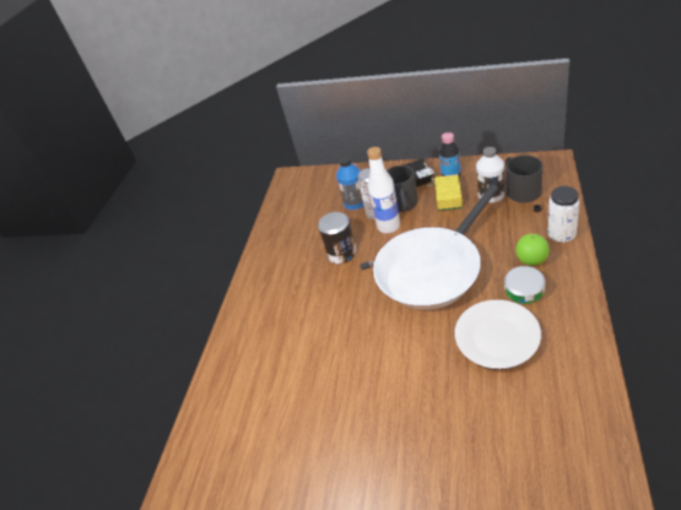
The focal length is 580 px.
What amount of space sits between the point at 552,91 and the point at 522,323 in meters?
0.839

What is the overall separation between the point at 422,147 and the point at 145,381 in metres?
1.301

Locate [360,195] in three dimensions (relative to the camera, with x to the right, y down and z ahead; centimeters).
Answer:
(5.4, -16.0, 152.3)

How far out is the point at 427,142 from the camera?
6.102ft

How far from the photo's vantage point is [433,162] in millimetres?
1628

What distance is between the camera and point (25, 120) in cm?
256.2

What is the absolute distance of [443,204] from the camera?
145.5cm

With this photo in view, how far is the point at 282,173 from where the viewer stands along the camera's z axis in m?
1.737

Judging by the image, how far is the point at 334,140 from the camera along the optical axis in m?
1.916

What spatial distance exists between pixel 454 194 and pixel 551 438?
663 mm

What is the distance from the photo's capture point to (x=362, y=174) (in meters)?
1.426

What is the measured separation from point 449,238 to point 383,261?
16.8cm

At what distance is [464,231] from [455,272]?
108 millimetres

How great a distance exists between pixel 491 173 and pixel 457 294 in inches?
14.31

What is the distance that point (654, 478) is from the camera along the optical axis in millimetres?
1545

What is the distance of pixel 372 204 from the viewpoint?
1.417 m

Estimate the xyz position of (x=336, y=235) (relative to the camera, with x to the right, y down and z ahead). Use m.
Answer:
(-0.007, -0.046, 1.342)

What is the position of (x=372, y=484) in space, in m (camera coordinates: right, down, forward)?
(0.057, 0.394, 1.009)
